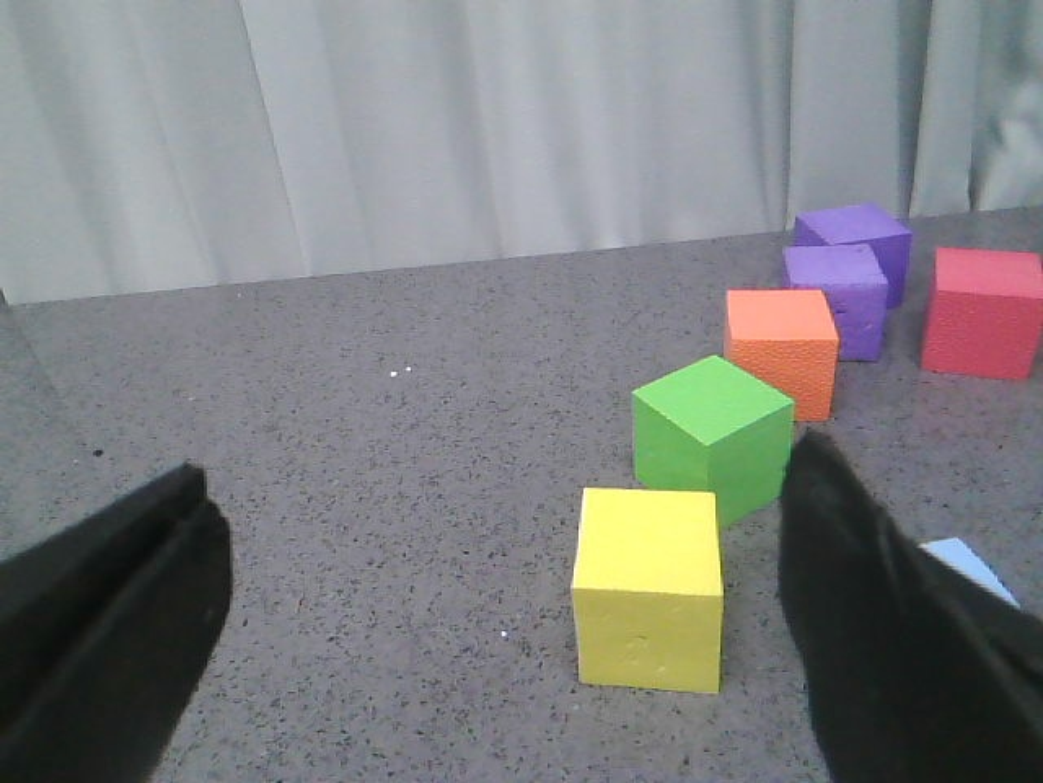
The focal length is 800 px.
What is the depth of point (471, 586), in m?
0.412
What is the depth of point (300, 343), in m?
0.649
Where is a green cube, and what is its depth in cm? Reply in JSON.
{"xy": [711, 424], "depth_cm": 40.3}
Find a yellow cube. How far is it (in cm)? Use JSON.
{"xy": [646, 575], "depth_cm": 32.6}
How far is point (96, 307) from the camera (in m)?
0.747
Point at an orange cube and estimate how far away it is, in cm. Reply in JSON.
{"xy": [779, 333], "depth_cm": 47.0}
